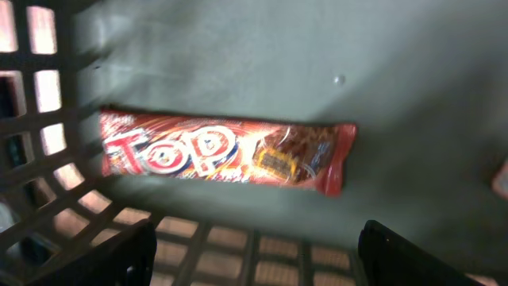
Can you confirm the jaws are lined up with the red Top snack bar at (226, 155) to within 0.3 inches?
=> no
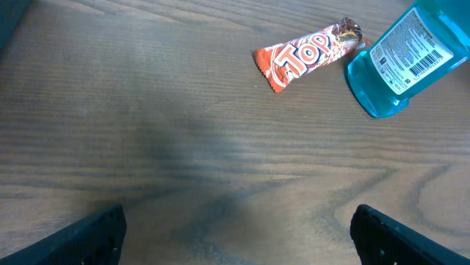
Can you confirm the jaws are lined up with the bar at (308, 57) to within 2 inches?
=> no
